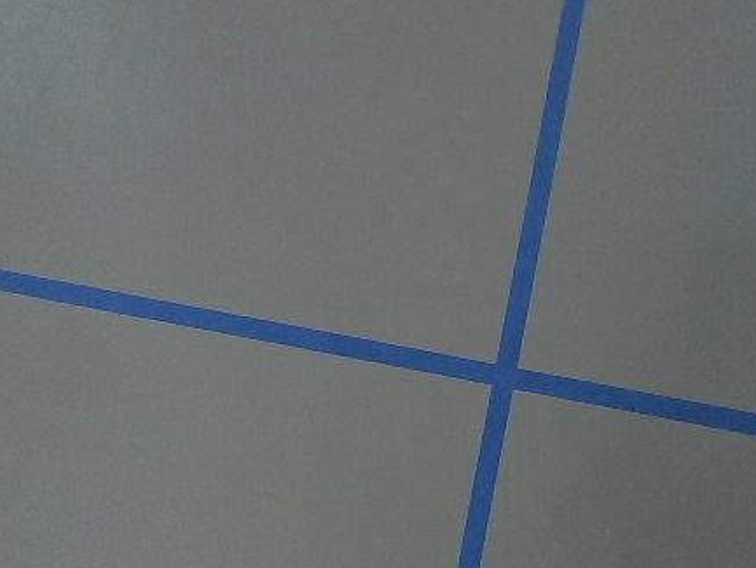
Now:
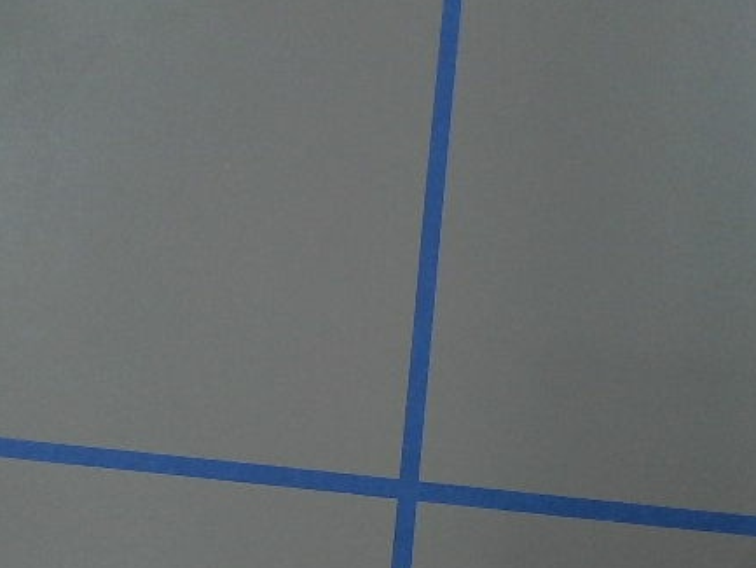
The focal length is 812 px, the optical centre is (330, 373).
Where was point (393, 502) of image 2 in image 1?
[487, 387]
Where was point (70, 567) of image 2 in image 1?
[133, 426]
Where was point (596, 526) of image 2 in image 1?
[707, 433]
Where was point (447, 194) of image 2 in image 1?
[581, 49]
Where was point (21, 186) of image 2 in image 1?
[101, 2]
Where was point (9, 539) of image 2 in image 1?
[69, 391]
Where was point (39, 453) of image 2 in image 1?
[105, 302]
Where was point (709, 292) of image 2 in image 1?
out of view
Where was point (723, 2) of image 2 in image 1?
out of view
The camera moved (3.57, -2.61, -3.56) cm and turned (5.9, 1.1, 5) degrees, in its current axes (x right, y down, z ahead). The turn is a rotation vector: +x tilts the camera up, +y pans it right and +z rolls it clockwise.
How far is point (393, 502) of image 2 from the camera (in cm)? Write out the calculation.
In image 1: (487, 387)
Lens distortion: small
Without the rotation = (487, 387) rotated by (-5.9, -1.1, -5) degrees = (476, 458)
Shift in x = 476 - 393 = 83 px
Pixels from centre = 476 - 330 = 146 px
Depth = (focal length * move right - pixels from centre * move ahead) / shift = (812 * 3.57 - 146 * (-3.56)) / 83 = (2898.84 - (-519.76)) / 83 = 3418.6 / 83 = 41.2 cm
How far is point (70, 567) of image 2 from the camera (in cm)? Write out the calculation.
In image 1: (133, 426)
Lens distortion: small
Without the rotation = (133, 426) rotated by (-5.9, -1.1, -5) degrees = (123, 529)
Shift in x = 123 - 70 = 53 px
Pixels from centre = 123 - 330 = -207 px
Depth = (focal length * move right - pixels from centre * move ahead) / shift = (812 * 3.57 - (-207) * (-3.56)) / 53 = (2898.84 - 736.92) / 53 = 2161.92 / 53 = 40.8 cm
